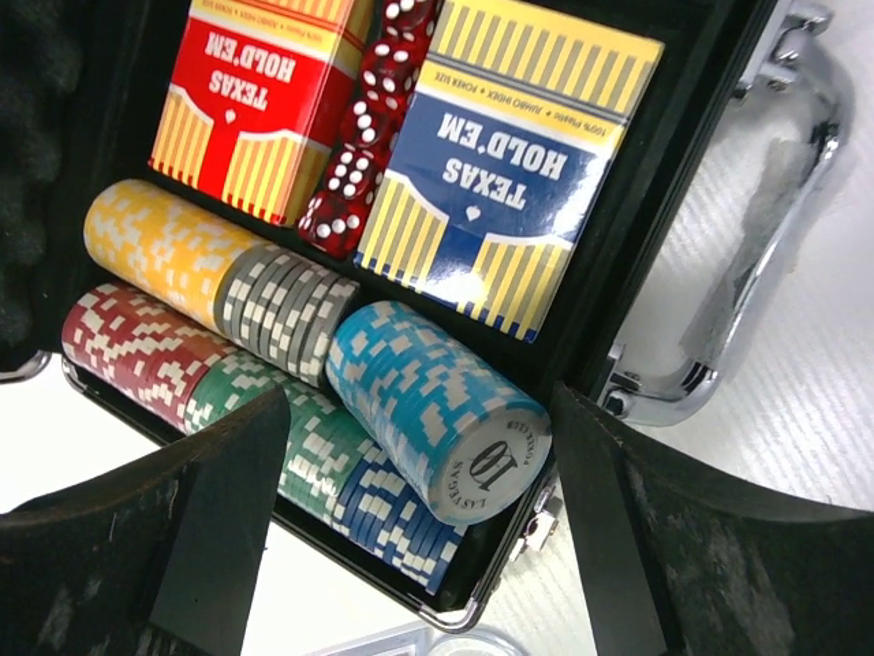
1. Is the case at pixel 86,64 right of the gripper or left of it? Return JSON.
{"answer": "left"}
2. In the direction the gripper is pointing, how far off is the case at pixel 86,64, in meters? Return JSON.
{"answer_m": 0.124}
